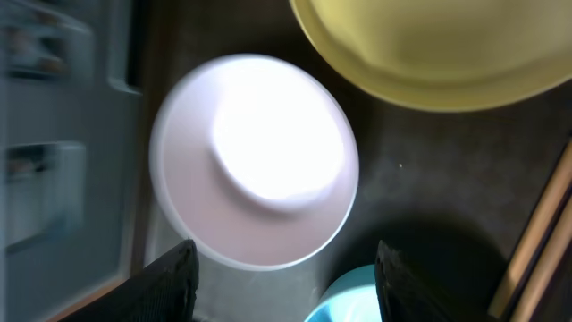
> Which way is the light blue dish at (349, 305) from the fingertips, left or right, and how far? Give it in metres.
0.047 right
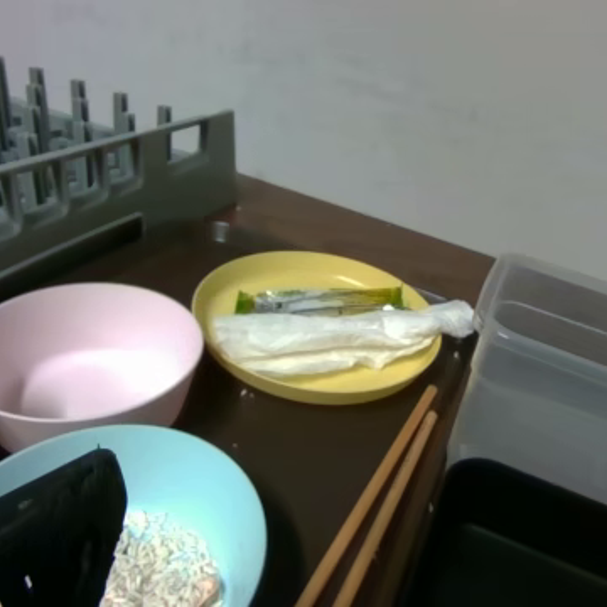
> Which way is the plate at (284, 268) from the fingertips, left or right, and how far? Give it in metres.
0.093 left
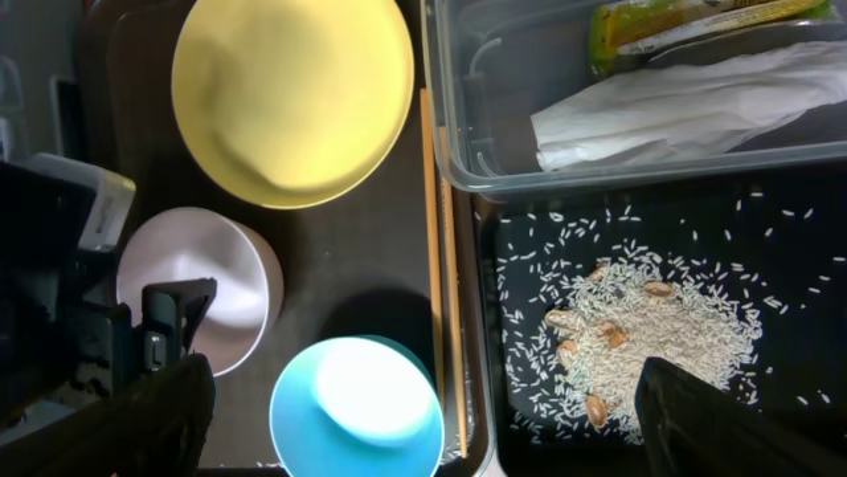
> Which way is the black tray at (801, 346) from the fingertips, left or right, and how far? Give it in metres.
0.246 right
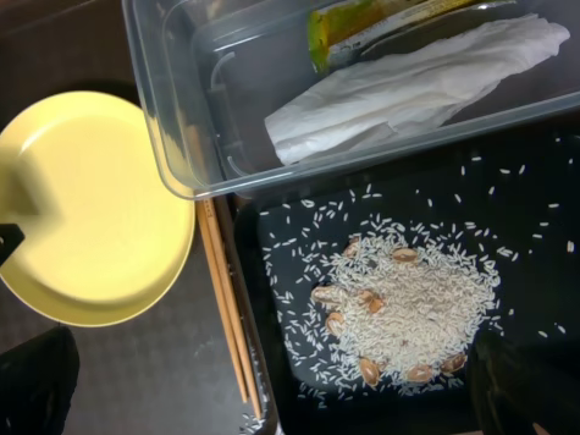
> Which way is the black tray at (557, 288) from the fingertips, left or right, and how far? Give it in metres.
0.208 right
